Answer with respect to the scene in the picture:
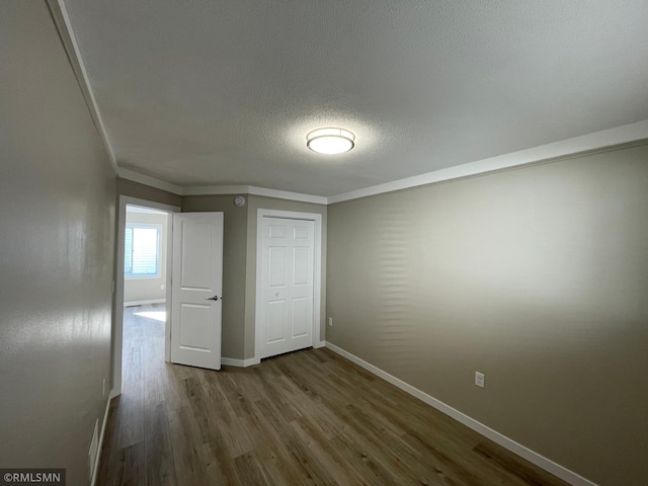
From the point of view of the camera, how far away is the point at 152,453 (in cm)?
195

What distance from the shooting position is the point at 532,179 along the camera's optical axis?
2.03 meters

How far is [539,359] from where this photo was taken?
1.96 meters

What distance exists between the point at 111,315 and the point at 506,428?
3.71 metres

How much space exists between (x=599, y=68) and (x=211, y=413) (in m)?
3.52

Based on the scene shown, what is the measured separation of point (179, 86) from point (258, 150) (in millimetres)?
862

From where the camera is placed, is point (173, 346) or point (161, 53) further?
point (173, 346)

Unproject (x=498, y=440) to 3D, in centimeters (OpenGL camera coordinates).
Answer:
(145, -164, -214)

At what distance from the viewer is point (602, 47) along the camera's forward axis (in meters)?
1.03

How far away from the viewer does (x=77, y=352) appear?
4.04ft

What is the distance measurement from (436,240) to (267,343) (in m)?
2.61

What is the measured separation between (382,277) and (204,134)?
244cm

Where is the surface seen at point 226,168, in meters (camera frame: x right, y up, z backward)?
(-1.01, 0.77, -2.66)

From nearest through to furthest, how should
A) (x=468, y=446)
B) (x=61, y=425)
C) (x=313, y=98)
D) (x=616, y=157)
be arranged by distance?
(x=61, y=425)
(x=313, y=98)
(x=616, y=157)
(x=468, y=446)

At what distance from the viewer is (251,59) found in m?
1.11

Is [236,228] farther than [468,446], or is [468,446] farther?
[236,228]

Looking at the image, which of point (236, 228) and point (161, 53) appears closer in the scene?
point (161, 53)

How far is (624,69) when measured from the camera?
3.77 feet

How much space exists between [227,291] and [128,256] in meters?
4.50

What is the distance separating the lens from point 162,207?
3180 millimetres

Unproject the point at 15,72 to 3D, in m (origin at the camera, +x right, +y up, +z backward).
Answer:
(-0.75, 0.42, -0.63)

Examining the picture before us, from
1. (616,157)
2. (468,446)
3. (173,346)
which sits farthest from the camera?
(173,346)

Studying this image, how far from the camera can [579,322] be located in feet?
5.87
